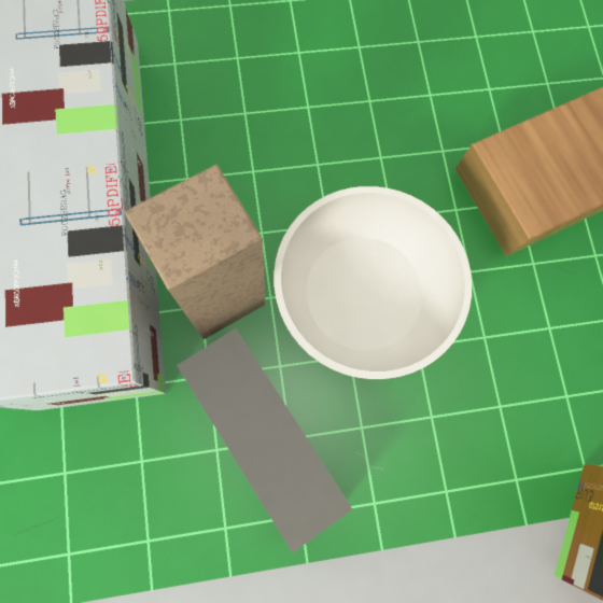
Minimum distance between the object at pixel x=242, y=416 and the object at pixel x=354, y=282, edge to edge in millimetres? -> 19 mm.
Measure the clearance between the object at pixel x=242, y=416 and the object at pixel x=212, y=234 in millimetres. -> 7 mm.
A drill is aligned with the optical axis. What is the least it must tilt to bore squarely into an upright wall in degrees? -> 76 deg.
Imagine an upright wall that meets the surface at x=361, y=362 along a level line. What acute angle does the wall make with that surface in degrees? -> 34 deg.
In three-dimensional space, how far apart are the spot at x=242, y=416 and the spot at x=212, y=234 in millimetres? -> 90 mm.
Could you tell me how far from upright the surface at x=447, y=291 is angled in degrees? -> 28 deg.
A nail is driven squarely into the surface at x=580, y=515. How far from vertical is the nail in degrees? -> 90 deg.
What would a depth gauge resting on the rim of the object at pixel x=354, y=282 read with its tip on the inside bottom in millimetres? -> 25 mm.
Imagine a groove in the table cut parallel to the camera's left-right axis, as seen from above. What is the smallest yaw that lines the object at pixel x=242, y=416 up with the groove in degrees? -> 56 deg.
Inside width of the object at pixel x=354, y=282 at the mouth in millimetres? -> 81 mm.
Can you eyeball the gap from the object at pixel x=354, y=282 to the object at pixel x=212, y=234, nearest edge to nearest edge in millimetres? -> 4 mm.
